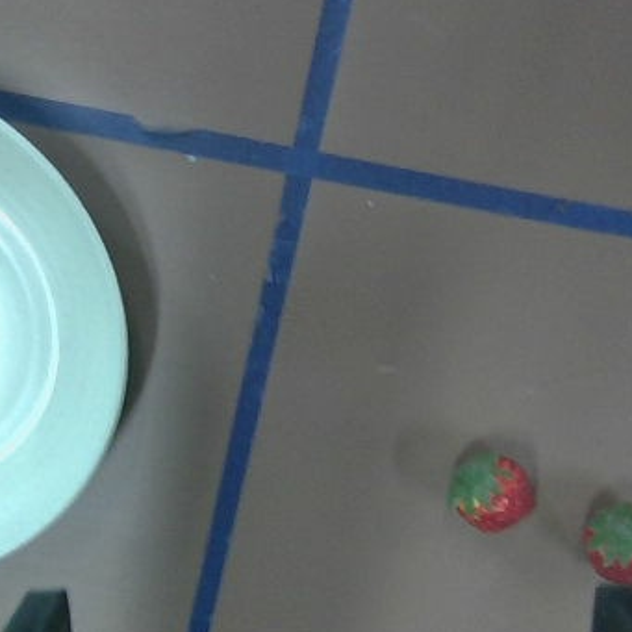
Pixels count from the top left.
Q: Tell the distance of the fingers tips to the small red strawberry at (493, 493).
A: 19.5 cm
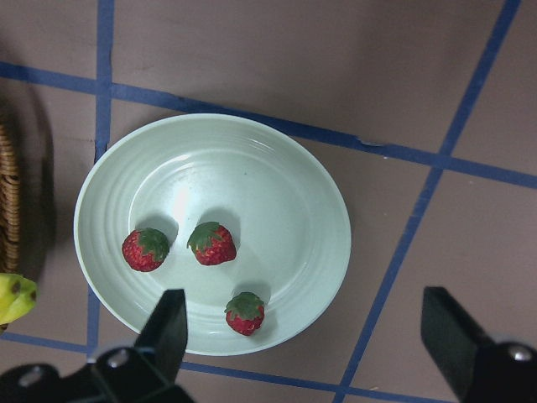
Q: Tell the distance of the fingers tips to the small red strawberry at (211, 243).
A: 12.9 cm
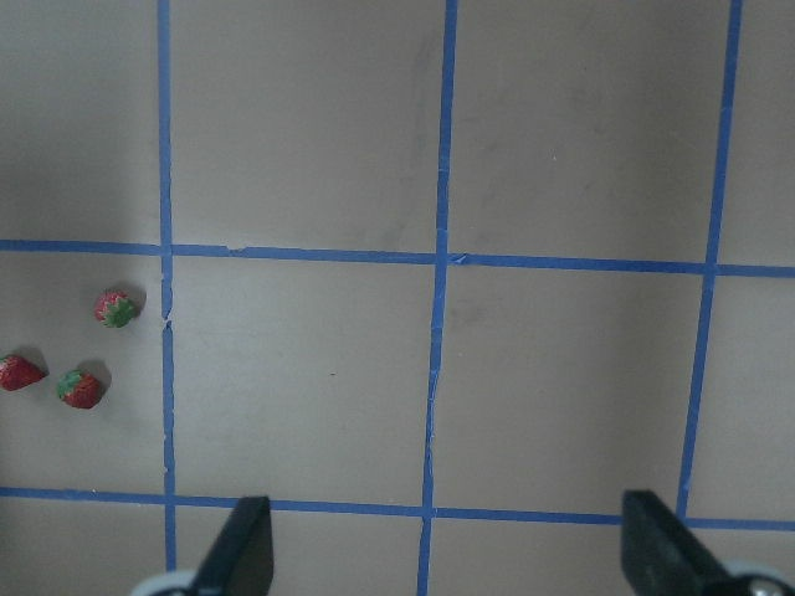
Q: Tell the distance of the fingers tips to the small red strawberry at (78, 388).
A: 44.9 cm
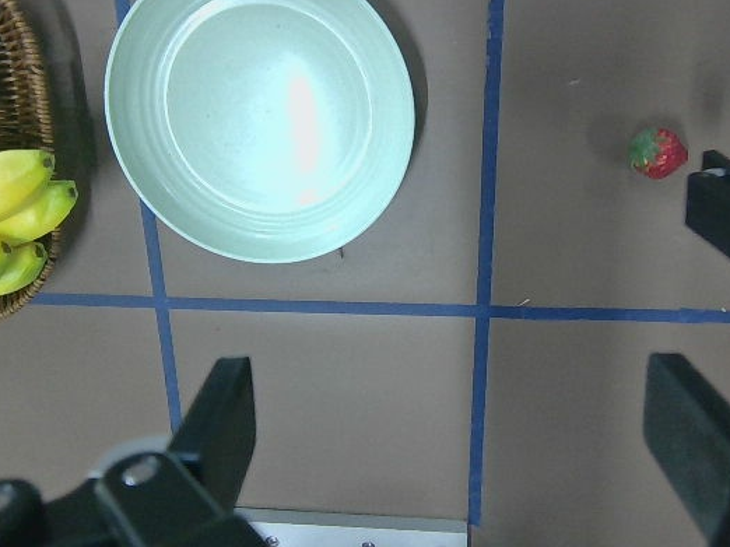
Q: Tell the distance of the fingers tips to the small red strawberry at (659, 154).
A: 28.7 cm
